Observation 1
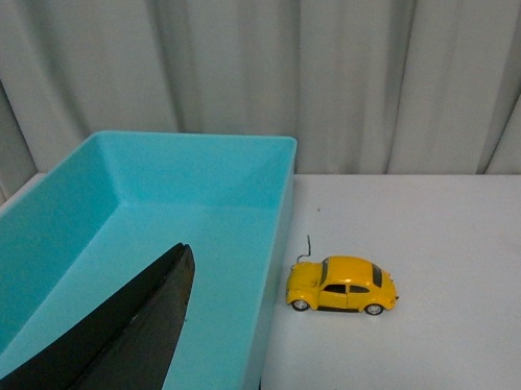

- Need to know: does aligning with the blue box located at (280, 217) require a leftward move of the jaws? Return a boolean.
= True
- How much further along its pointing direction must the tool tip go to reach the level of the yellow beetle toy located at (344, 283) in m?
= 0.194
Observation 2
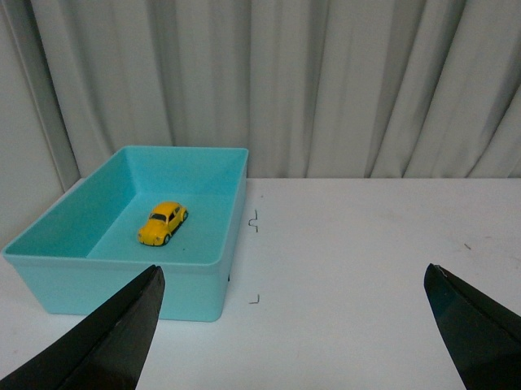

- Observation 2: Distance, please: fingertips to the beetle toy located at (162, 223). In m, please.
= 0.426
